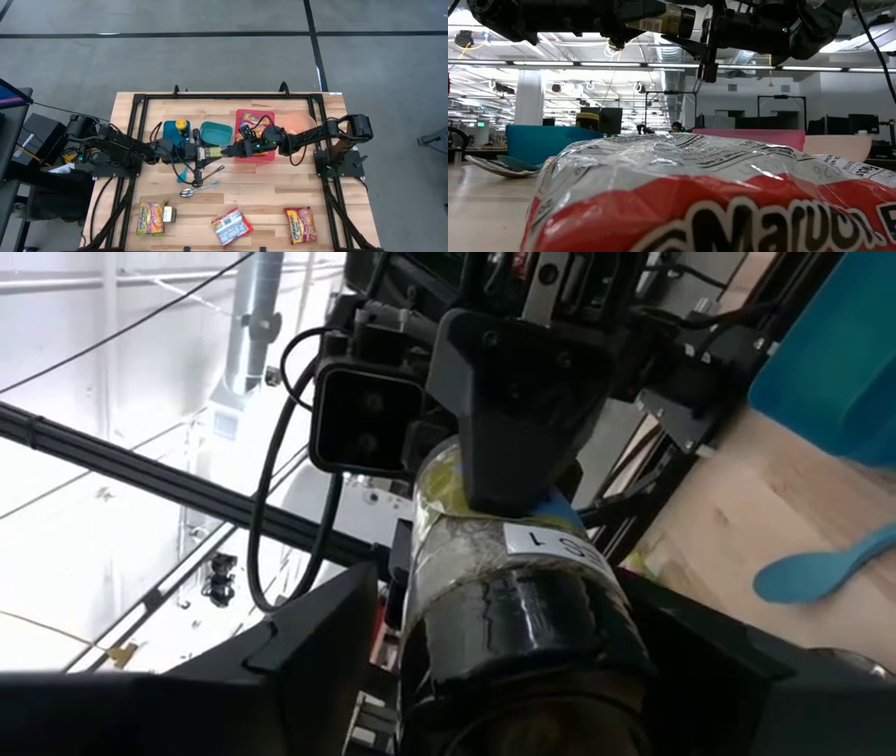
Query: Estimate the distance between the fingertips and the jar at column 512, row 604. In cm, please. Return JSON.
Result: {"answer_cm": 4.0}
